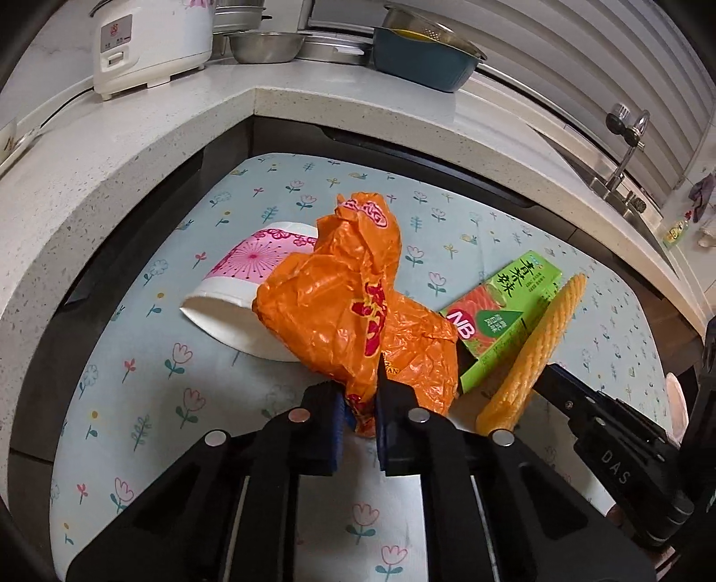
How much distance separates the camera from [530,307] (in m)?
0.17

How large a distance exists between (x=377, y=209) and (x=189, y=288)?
0.461ft

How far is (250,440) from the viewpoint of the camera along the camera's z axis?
0.07 metres

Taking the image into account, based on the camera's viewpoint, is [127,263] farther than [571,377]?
Yes

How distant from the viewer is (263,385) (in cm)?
13.9

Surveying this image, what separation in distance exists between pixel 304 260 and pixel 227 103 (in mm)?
248

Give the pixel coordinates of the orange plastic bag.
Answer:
(354, 305)

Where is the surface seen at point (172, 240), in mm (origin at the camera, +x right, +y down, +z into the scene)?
(-154, -41, 188)

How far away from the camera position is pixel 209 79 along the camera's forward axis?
0.27 m

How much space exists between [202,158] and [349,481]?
0.30 metres

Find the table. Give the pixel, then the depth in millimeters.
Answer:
[148,385], 119 millimeters

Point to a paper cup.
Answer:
[251, 287]

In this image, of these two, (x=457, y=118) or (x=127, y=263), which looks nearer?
(x=127, y=263)

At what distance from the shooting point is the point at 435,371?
12.7 centimetres

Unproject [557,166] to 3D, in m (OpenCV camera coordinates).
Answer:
(0.344, -0.214, 0.350)

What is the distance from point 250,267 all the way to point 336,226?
6.5cm

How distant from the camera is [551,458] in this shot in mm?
133

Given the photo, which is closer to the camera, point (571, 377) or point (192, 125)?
point (571, 377)

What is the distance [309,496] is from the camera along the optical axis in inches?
4.23

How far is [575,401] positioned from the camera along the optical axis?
11.2cm
